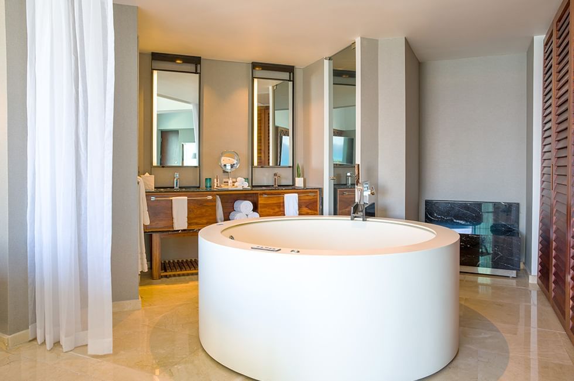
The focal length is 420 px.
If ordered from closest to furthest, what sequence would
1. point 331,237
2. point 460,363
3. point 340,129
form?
point 460,363 → point 331,237 → point 340,129

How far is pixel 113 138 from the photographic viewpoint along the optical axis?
10.3 feet

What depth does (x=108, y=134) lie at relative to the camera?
7.52 feet

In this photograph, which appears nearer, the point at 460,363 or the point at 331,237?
the point at 460,363

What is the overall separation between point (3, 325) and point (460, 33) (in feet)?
13.7

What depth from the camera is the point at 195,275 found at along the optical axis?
421 cm

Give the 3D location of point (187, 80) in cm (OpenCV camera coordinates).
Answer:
(-107, -118, 450)

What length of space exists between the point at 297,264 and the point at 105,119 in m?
1.32

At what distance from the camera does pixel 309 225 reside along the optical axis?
3379 mm

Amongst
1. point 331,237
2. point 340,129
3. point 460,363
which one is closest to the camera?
point 460,363

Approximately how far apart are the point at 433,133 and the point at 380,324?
3.43 meters

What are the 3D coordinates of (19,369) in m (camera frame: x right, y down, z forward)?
(-1.40, 0.94, 2.20)

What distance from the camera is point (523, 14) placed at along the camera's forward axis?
3359 millimetres

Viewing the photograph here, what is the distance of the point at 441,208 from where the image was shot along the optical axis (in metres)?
4.73

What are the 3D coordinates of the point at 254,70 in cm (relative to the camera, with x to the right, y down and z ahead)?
(-37, -137, 480)

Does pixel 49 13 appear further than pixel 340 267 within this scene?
Yes

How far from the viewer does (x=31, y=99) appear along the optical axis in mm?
2482

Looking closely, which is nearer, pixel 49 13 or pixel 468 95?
pixel 49 13

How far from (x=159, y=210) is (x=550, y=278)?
10.9ft

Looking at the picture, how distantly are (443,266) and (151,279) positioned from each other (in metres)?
2.88

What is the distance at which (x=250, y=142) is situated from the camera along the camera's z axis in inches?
191

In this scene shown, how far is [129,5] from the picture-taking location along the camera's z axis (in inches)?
124

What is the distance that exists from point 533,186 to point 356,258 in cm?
285
